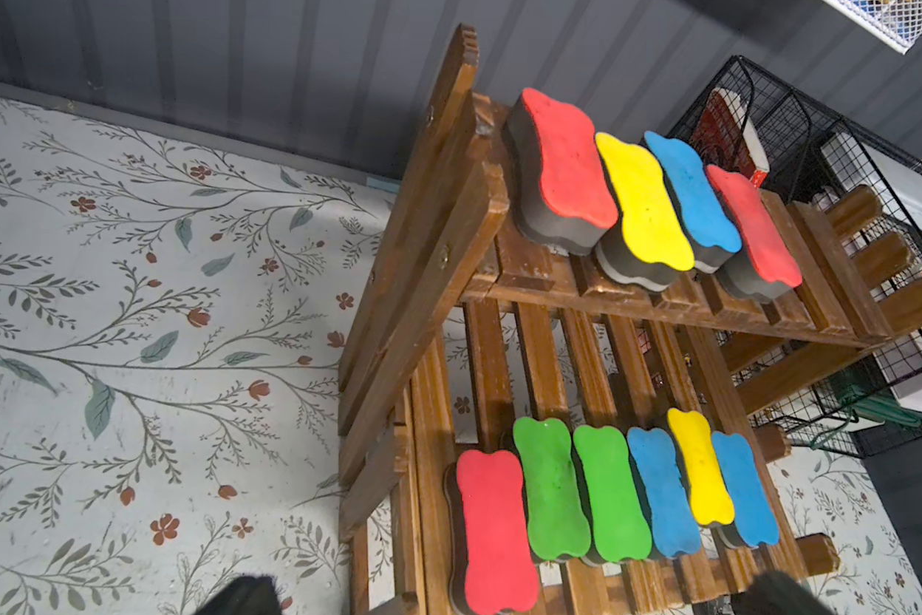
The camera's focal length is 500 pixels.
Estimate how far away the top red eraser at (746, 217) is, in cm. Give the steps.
Physical span ≈ 6.3 cm
Edge pixels: (721, 169), (780, 282)
Span in pixels = sqrt((780 - 721)^2 + (282 - 169)^2) = 127 px
Distance = focal length * physical span / span in pixels = 500 * 6.3 / 127 = 24.8 cm
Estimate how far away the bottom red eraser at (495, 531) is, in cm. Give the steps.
Physical span ≈ 3.0 cm
Edge pixels: (465, 534), (526, 529)
Span in pixels = sqrt((526 - 465)^2 + (534 - 529)^2) = 61 px
Distance = focal length * physical span / span in pixels = 500 * 3.0 / 61 = 24.6 cm
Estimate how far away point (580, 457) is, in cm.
27.6
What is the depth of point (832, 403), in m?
0.58
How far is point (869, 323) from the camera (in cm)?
29.7
